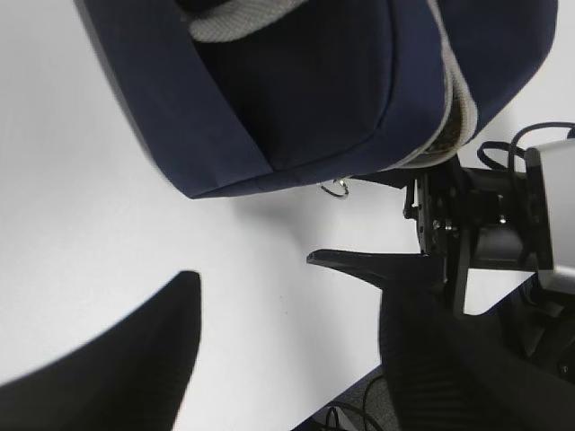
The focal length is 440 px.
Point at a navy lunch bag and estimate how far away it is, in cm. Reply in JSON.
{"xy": [344, 87], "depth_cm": 16.3}
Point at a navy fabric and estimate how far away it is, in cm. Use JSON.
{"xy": [501, 39], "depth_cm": 19.9}
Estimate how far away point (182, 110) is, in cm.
22.9
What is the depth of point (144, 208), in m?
0.303
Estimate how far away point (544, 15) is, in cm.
19.2
